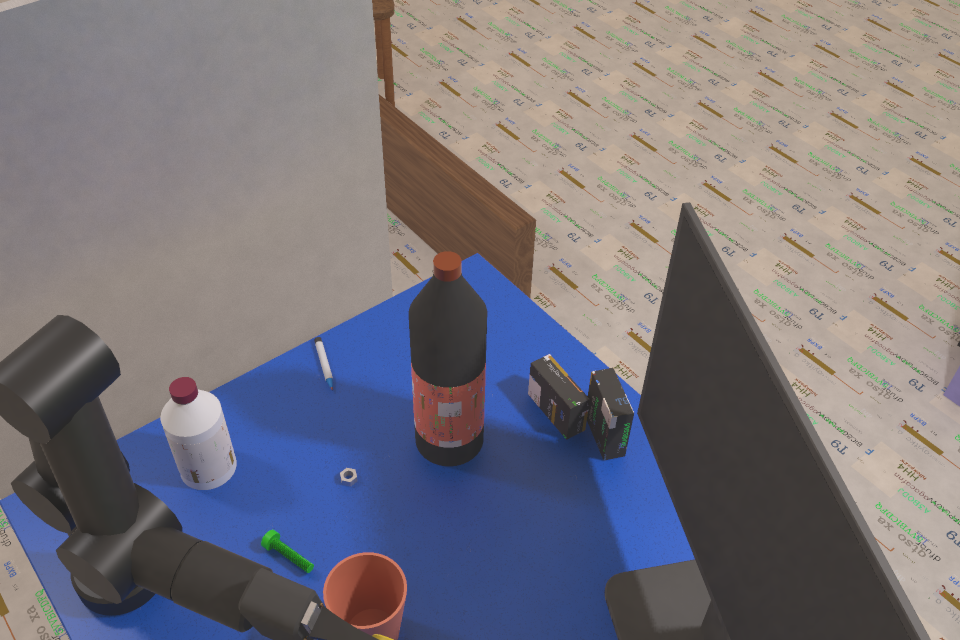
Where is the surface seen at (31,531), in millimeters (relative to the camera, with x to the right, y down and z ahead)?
(-530, 250, 1138)

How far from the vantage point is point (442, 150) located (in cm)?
250.0

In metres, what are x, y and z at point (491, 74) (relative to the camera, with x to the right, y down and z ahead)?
(0.040, -0.848, 3.329)

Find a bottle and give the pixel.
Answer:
(448,365)

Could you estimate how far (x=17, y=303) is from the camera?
4.414 feet

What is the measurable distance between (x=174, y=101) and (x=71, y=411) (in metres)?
0.648

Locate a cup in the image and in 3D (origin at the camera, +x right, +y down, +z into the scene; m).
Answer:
(367, 593), at (-0.123, 0.299, 1.054)

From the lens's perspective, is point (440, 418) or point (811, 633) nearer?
point (811, 633)

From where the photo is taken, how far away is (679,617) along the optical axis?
1065 mm

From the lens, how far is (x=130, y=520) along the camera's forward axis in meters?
0.851

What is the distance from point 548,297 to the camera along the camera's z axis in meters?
2.579

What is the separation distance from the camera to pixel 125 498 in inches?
33.26

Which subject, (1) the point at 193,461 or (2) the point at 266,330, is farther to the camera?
(2) the point at 266,330

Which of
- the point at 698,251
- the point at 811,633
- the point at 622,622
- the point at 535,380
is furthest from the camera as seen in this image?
the point at 535,380

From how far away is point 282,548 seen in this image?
1.109 m

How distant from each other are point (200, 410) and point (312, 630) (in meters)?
0.379

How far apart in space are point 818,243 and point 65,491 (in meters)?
2.359

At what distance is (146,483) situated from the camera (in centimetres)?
118.7

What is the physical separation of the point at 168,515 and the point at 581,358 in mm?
642
